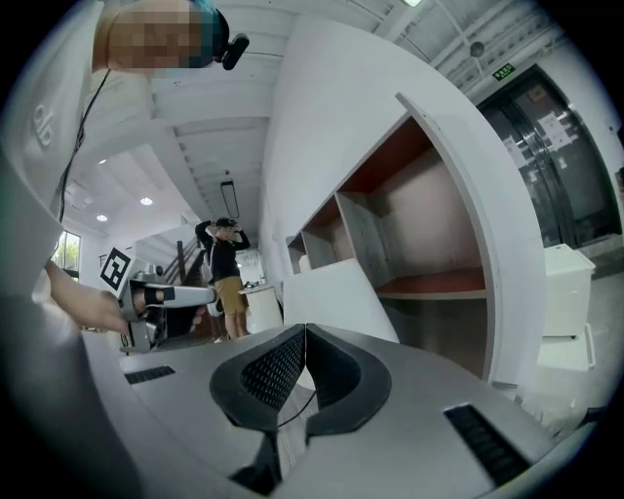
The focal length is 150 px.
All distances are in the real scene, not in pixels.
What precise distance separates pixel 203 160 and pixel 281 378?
8.546 feet

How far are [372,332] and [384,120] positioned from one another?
1.706 ft

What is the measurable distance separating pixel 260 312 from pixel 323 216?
50.92 inches

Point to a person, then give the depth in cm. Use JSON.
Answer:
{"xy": [225, 273], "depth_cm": 157.4}

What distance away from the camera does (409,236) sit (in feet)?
1.105

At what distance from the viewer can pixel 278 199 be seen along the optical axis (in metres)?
1.508

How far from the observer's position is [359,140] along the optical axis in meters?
0.421

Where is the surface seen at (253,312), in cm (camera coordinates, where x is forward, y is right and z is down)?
(138.3, -59.3, 65.8)

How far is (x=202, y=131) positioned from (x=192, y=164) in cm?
60.4

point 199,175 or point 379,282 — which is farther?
point 199,175

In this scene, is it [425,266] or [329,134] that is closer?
[425,266]

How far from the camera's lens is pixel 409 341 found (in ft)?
1.151

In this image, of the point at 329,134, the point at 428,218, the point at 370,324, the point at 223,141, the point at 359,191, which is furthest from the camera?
the point at 223,141

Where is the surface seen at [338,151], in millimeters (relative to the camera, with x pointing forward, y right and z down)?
(528, 109, -392)

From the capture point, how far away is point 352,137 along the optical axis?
444 mm

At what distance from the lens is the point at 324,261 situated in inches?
26.15

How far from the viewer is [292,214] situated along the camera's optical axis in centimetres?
116.9

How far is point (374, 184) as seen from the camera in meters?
0.375

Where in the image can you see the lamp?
[327, 302]
